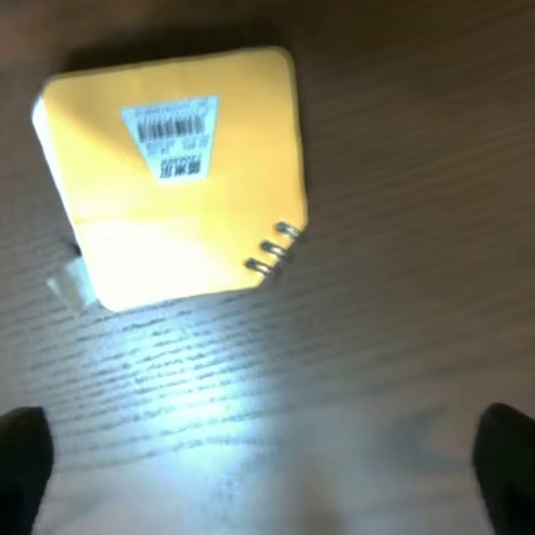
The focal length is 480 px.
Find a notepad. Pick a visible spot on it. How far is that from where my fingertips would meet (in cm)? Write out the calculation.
Where the fingertips would meet: pixel (259, 442), depth: about 9.5 cm
Notepad: pixel (170, 134), depth: about 15.6 cm
Forward = object depth - fingertip depth = 15.6 - 9.5 = 6.1 cm
Right of the fingertips: about -2.9 cm
Down from the fingertips: about -7.7 cm
Total distance = sqrt(forward^2 + right^2 + down^2) = sqrt(6.1^2 + (-2.9)^2 + (-7.7)^2) = 10.2 cm
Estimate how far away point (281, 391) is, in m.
0.21
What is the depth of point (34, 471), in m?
0.09
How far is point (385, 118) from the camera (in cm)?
17.9
